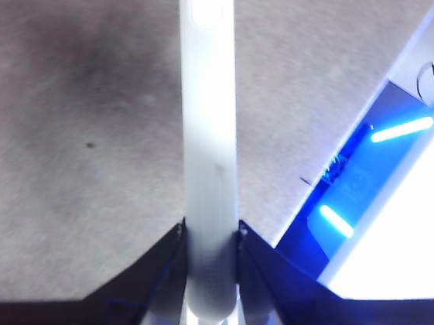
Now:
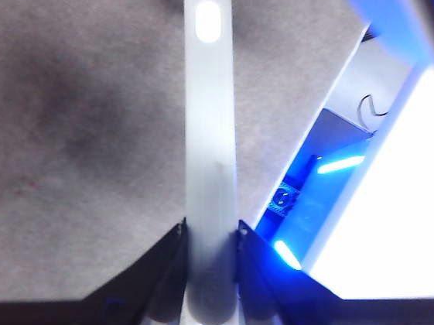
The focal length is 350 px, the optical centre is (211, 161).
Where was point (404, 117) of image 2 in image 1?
out of view
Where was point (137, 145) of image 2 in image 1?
hidden
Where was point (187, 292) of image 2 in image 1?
moved
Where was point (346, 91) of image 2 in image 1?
[404, 59]
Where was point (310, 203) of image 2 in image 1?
[360, 173]
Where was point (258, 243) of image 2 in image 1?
on the gripper
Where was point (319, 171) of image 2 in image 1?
[371, 140]
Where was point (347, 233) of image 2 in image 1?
[431, 168]
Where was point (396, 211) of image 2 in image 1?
out of view
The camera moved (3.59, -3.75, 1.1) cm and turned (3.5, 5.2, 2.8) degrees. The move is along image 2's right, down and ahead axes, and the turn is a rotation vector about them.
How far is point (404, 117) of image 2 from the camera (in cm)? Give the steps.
Same point in image 1: out of view, so can't triangulate
Estimated depth ≈ 25.9 cm
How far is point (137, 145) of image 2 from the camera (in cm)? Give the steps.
Same point in image 1: hidden, so can't triangulate
Estimated depth ≈ 24.6 cm
